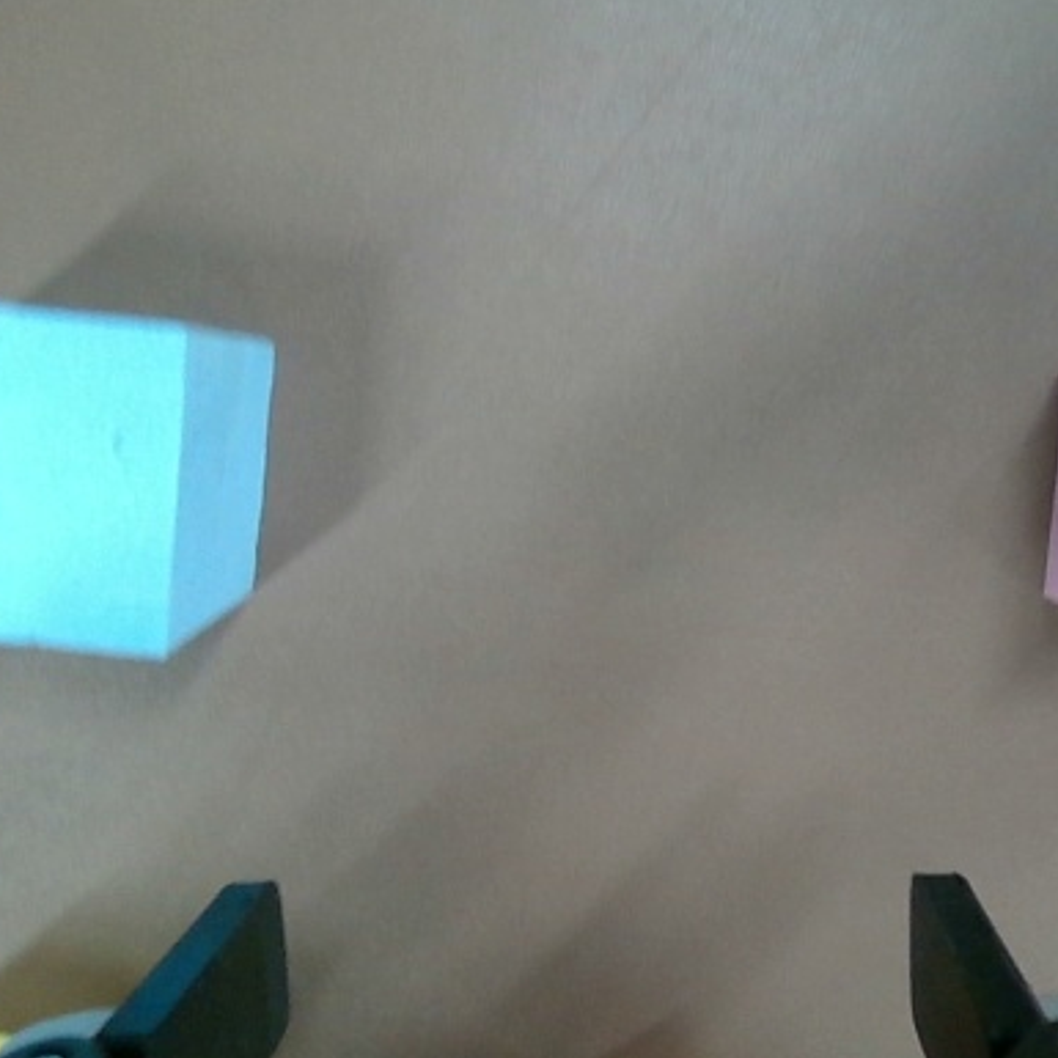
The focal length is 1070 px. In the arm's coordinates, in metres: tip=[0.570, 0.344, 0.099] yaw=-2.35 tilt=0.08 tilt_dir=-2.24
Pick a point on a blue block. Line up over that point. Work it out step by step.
Blue block: at (42, 476)
Going straight down, the gripper lands at: (587, 708)
Error right in the image ≈ -0.096 m
Error up in the image ≈ 0.064 m
Image right, in the arm's axes = (cos(yaw), sin(yaw)) = (cos(-2.35), sin(-2.35)) = (-0.703, -0.711)
Image up, in the arm's axes = (-sin(yaw), cos(yaw)) = (0.711, -0.703)
Move = error right * image right + error up * image up = -0.096 * (-0.703, -0.711) + 0.064 * (0.711, -0.703) = (0.113, 0.023) m
New position = tip + move = (0.570, 0.344) + (0.113, 0.023) = (0.683, 0.367) m
Length of the move = sqrt(0.113^2 + 0.023^2) = 0.115 m
Lined up already (within 0.02 m)? 0.115 >= 0.02, so no
